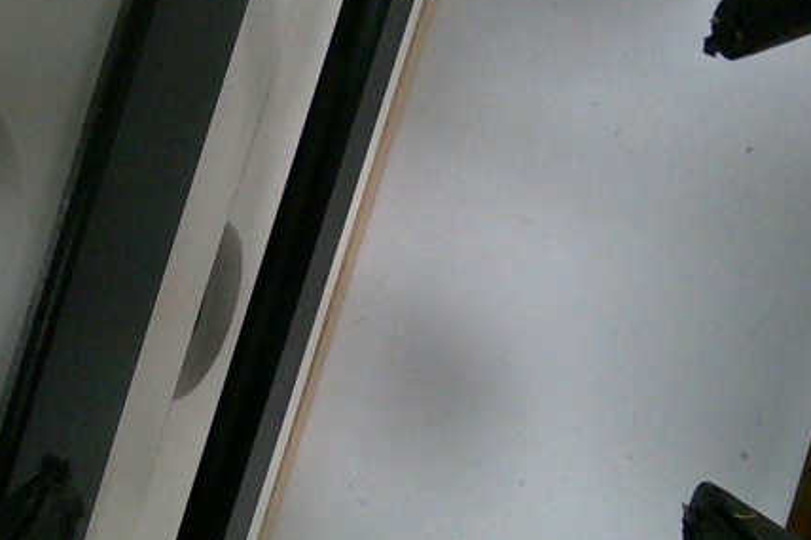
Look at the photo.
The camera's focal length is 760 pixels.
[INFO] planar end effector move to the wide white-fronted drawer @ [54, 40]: 4 cm to the left; 5 cm up.
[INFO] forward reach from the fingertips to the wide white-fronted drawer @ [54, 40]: 2 cm.
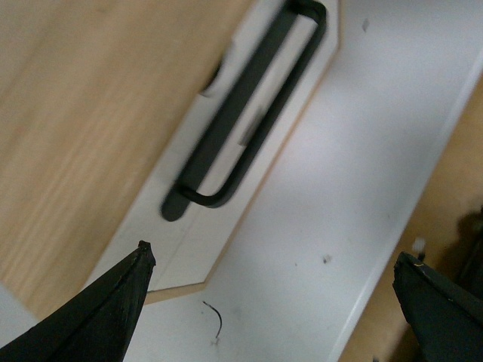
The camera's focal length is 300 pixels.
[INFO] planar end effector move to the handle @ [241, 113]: 1 cm to the left; 1 cm up.
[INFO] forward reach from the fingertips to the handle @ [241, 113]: 12 cm.
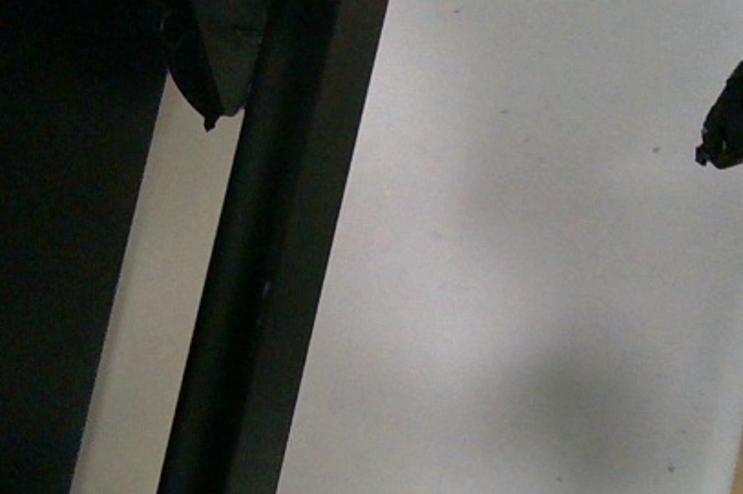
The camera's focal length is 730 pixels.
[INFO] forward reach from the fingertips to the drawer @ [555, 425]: 10 cm.
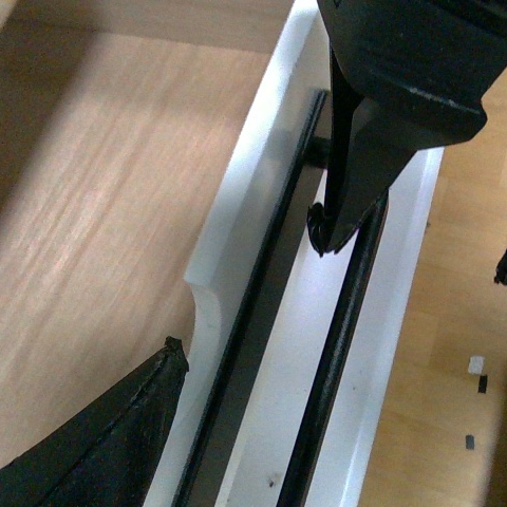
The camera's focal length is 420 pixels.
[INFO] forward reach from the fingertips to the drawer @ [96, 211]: 16 cm.
